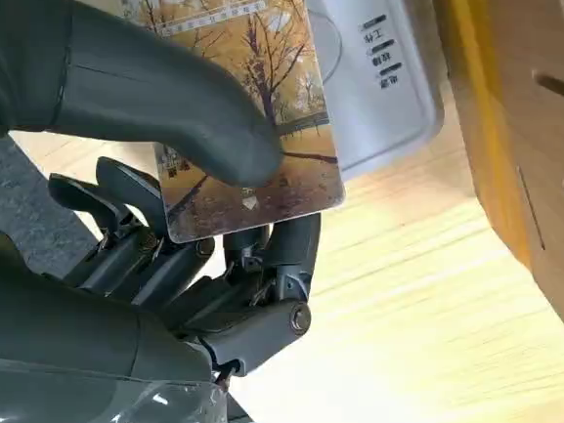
> Which is nearer in depth, the sensor at (385, 73) or the card at (298, 143)?
card
> What's the depth of the surface at (523, 160) in this frame? In m, please. Digits only.
0.124
> distance from the card at (298, 143) to the sensor at (385, 73)? In m, please. Digits only.
0.067
> Less than 0.6 metres between the lens and the surface at (427, 355)?
Yep.
> Need the closer of the surface at (442, 113) and the surface at (536, 309) to the camera.
surface at (442, 113)
> Of the surface at (292, 270) and the surface at (376, 331), which sits deeper in the scene?
surface at (376, 331)
> How far from the surface at (523, 160) is the surface at (427, 355)? In m, please. Digits only.
0.163
> What is the distance between the camera and the surface at (553, 84)? In m, please. Digits only.
0.094
